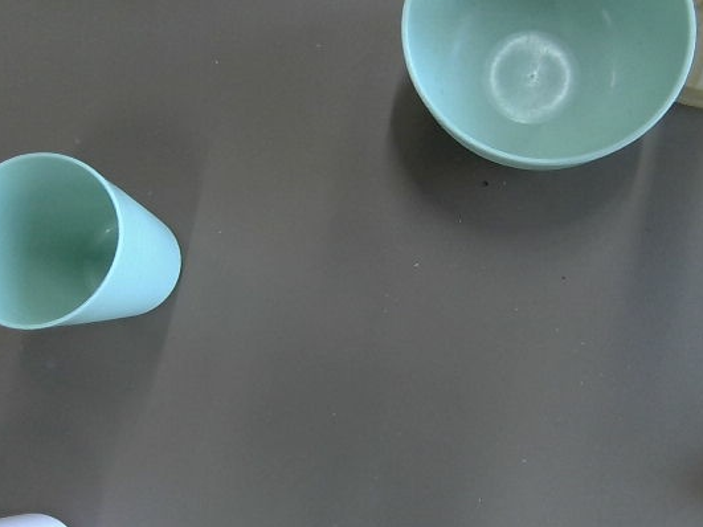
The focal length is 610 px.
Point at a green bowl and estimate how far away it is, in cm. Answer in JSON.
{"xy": [546, 60], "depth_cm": 33.5}
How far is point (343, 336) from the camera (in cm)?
32.9
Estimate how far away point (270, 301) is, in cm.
33.4
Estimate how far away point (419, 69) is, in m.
0.29
